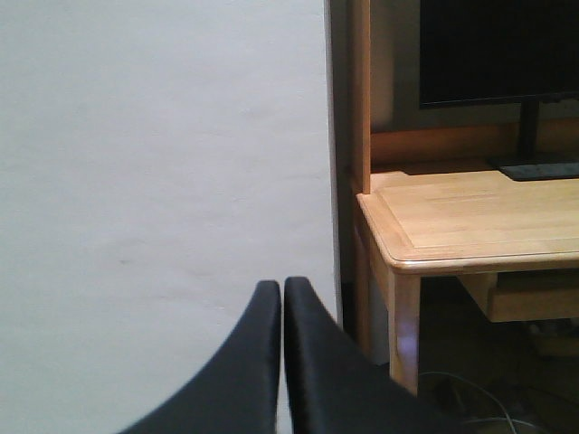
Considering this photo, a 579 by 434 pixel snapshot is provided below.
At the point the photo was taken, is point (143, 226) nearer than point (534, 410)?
Yes

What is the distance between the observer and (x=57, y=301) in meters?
0.87

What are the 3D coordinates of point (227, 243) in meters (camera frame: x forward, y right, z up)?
(0.842, -0.098, -0.086)

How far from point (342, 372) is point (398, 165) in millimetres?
1075

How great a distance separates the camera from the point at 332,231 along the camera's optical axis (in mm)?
791

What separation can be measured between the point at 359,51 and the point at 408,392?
87.3cm

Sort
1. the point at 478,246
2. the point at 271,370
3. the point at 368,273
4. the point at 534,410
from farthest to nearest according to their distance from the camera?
the point at 534,410
the point at 368,273
the point at 478,246
the point at 271,370

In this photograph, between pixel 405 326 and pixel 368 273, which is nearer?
pixel 405 326

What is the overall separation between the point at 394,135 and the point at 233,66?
48.9cm

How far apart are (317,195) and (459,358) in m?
1.07

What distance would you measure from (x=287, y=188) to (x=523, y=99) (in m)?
0.55

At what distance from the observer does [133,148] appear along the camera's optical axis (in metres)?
0.79

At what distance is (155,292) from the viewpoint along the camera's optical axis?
34.20 inches

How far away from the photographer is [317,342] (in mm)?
83

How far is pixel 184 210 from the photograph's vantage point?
2.712 feet

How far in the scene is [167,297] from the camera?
2.858ft

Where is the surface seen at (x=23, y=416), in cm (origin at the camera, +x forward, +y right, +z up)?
(92.0, -52.1, -44.6)

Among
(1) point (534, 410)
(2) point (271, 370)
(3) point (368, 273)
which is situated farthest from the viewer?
(1) point (534, 410)

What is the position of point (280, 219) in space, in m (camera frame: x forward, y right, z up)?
(0.815, 0.000, -0.039)

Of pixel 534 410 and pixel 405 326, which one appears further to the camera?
pixel 534 410

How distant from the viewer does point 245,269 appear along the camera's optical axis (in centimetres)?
85.6

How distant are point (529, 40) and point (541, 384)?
1077 millimetres

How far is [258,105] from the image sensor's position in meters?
0.82
